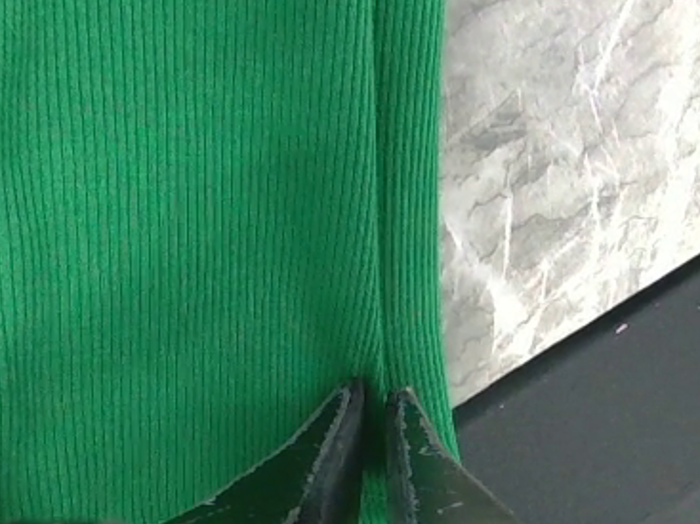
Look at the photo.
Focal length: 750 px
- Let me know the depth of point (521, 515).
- 18.2 cm.
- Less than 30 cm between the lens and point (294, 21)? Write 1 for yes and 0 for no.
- 1
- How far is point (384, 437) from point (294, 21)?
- 6.9 cm.
